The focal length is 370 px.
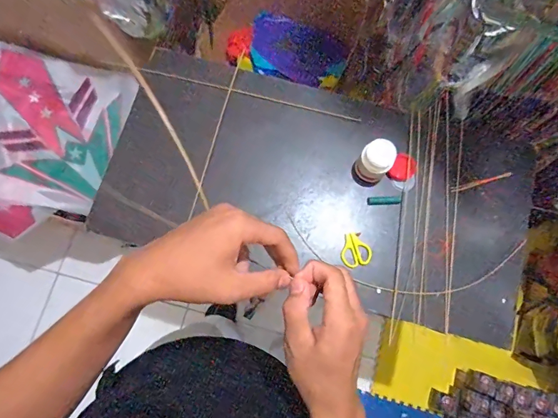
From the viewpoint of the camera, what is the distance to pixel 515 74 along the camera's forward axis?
731 mm

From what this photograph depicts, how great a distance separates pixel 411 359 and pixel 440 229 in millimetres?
852

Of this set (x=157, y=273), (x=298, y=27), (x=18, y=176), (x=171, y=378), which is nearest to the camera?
(x=157, y=273)

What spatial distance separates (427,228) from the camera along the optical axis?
688mm

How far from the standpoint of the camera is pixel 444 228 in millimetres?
690

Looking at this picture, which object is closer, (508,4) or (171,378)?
(171,378)

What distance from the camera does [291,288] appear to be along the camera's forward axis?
1.123ft

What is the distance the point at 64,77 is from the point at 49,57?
8.1cm

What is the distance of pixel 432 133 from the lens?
734mm

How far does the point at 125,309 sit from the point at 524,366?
1494 mm

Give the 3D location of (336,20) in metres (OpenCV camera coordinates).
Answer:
(0.213, -0.691, 1.352)

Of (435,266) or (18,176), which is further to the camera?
(18,176)

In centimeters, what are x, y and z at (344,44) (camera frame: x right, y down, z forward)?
(24.9, -62.1, 138.5)

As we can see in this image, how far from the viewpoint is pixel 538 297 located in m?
1.27

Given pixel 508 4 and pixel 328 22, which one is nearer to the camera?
pixel 508 4

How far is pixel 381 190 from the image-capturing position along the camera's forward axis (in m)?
0.70

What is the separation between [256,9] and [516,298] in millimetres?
1418

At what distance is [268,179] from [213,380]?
397 mm

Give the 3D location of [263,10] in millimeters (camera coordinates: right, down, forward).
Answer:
(-56, -702, 1303)

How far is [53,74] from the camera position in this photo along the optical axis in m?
1.01

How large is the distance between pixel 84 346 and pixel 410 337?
4.290 ft

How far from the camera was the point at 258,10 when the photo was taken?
1296mm

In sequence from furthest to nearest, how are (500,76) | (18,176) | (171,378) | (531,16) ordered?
1. (18,176)
2. (500,76)
3. (531,16)
4. (171,378)
